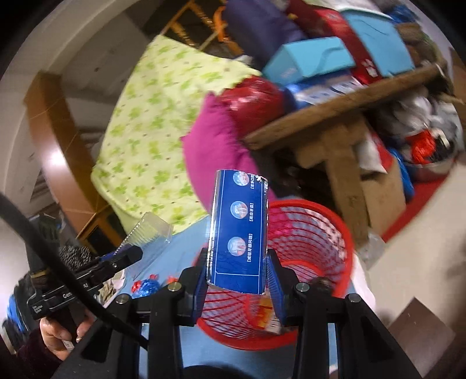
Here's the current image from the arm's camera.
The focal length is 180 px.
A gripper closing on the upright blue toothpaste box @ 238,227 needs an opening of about 1.5in.
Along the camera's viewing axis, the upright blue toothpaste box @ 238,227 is 4.5in out.
